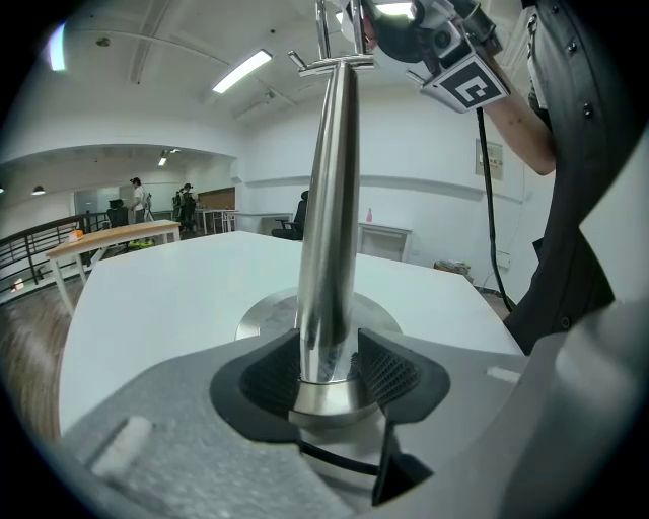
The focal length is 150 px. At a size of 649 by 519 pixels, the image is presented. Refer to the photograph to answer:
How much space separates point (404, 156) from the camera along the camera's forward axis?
184.1cm

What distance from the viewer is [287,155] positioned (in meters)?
2.669

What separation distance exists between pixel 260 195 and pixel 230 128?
6.109 ft

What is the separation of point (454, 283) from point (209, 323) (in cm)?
47.9

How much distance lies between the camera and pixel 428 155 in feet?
5.519

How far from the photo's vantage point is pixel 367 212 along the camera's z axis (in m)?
2.399

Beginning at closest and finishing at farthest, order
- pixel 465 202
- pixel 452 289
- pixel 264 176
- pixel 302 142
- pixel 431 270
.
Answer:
pixel 452 289
pixel 431 270
pixel 465 202
pixel 302 142
pixel 264 176

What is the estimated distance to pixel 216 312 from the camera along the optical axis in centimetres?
17.6

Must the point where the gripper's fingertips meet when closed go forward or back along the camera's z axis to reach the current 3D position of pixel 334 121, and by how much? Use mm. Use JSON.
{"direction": "back", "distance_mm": 39}

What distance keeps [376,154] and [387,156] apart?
6.79 inches

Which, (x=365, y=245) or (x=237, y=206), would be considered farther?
(x=237, y=206)

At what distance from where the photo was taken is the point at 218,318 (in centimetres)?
16.7

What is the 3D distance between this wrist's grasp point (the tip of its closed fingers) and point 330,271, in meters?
0.049

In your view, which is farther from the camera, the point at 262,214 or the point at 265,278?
the point at 262,214

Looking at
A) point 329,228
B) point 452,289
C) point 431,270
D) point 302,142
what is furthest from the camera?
point 302,142

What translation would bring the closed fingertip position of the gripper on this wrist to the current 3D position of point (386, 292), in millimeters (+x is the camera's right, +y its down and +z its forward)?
(101, 17, 154)

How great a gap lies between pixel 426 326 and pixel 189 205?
504.1 centimetres

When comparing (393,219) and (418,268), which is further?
(393,219)

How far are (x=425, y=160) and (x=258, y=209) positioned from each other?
3559mm

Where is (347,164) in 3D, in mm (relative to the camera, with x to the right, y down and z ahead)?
(11, -50, 77)

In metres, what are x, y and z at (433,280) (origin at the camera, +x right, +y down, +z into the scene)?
(0.251, 0.062, 0.316)

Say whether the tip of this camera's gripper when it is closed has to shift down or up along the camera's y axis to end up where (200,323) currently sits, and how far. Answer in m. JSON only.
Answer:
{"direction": "down", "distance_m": 0.034}

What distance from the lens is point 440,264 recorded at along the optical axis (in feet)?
5.888

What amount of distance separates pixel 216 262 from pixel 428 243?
2528mm

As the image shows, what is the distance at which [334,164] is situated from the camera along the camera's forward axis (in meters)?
0.076

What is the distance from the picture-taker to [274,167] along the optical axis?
9.453 feet

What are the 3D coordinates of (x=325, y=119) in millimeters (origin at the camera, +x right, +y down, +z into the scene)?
(-1, -81, 74)
